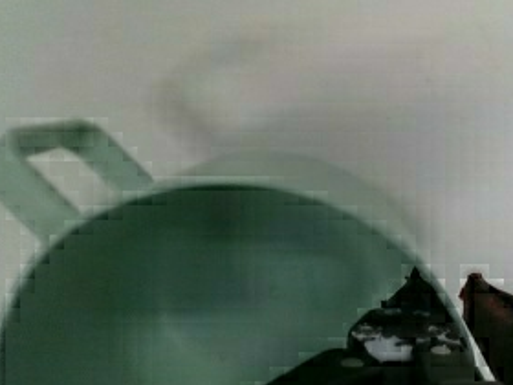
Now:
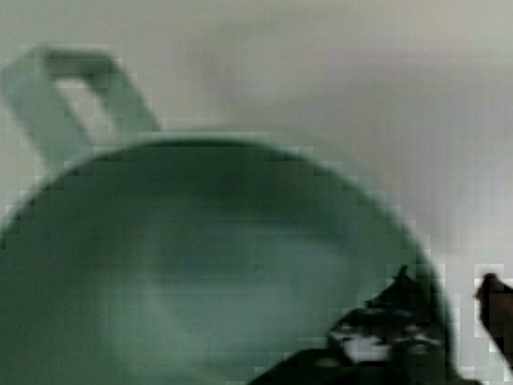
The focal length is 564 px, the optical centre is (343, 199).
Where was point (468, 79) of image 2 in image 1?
out of view
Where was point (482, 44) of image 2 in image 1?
out of view
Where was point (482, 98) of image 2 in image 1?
out of view
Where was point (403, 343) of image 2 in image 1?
on the gripper
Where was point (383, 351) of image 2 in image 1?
on the gripper
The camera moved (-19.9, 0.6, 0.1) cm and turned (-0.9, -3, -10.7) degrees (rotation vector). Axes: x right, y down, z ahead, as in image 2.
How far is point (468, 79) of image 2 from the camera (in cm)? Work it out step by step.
Same point in image 1: out of view, so can't triangulate
Depth by eye ≈ 20.5 cm
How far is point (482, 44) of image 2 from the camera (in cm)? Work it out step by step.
Same point in image 1: out of view, so can't triangulate
Depth by eye ≈ 20.6 cm
